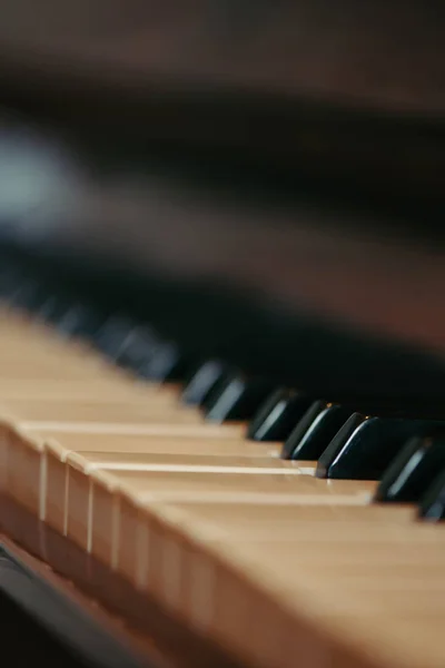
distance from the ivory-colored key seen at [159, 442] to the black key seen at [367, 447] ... 49 mm
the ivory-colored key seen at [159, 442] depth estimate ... 392 mm
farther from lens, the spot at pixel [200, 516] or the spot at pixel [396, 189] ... the spot at pixel [396, 189]
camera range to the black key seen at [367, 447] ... 364 mm
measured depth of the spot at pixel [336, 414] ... 377 mm
